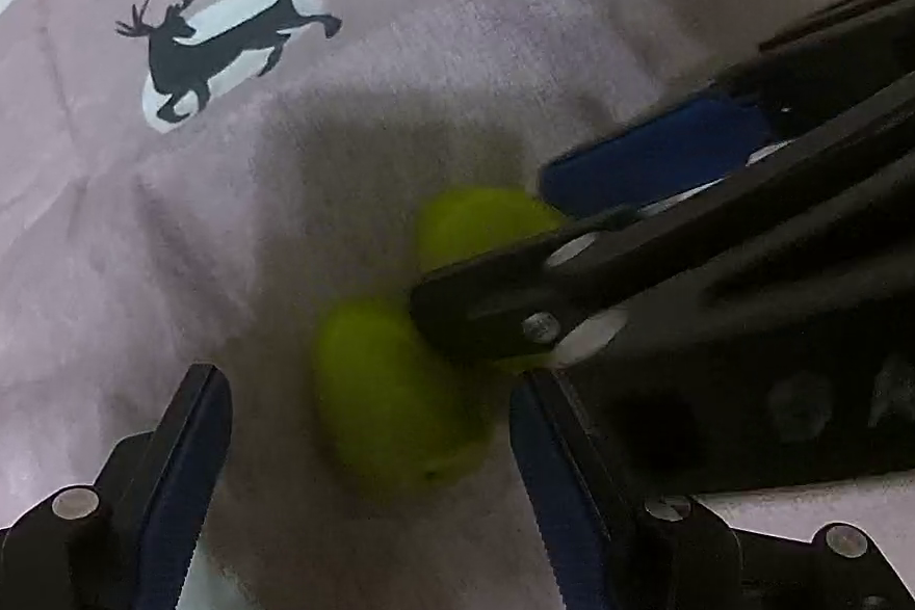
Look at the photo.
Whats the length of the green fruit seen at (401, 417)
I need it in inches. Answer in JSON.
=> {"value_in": 1.7}
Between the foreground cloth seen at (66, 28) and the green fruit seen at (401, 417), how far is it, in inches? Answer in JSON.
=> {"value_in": 8.5}
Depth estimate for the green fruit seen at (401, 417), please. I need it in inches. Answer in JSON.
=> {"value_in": 4.6}
